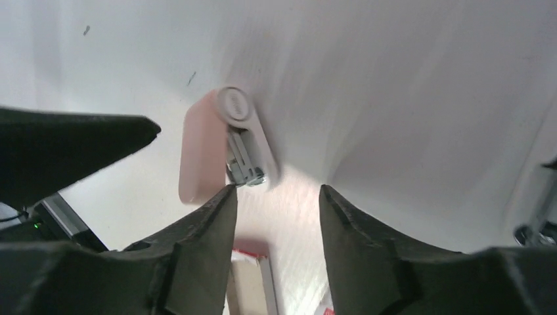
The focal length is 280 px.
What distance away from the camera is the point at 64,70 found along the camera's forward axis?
0.975 ft

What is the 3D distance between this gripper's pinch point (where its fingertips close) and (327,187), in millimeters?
28

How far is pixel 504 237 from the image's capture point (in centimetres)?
11.6

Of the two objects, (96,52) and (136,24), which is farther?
(96,52)

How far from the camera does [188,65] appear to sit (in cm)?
19.7

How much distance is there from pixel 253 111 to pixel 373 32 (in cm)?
7.7

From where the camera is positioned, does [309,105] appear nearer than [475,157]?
No

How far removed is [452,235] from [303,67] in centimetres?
10.9

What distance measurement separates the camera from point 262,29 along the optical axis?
0.524 ft

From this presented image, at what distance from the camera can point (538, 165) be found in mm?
106

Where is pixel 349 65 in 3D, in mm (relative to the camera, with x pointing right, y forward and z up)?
(33, 137, 45)

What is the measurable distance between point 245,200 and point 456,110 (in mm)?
132

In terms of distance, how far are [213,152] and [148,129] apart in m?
0.03

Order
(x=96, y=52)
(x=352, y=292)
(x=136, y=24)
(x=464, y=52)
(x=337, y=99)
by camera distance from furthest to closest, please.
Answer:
1. (x=96, y=52)
2. (x=136, y=24)
3. (x=337, y=99)
4. (x=464, y=52)
5. (x=352, y=292)

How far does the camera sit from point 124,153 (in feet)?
0.42

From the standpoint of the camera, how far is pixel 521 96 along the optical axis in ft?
0.35

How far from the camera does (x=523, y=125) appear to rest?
107mm

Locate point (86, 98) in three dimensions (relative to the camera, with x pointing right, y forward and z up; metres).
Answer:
(-0.197, 0.283, 0.061)

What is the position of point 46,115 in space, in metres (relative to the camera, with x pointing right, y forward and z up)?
(-0.088, 0.104, 0.016)

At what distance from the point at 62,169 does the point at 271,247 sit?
12.3cm

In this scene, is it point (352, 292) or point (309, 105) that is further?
point (309, 105)

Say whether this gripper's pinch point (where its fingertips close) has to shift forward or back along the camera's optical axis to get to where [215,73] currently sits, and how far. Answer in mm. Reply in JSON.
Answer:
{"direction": "forward", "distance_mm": 35}

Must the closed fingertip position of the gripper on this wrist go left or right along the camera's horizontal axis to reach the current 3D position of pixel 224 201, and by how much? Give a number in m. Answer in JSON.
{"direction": "left", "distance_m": 0.021}

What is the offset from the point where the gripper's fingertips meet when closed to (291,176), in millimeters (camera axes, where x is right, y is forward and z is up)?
(8, 18, 6)

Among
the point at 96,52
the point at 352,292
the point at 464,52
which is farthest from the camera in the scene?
the point at 96,52

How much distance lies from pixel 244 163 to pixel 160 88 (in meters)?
0.10

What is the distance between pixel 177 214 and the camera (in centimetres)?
23.8
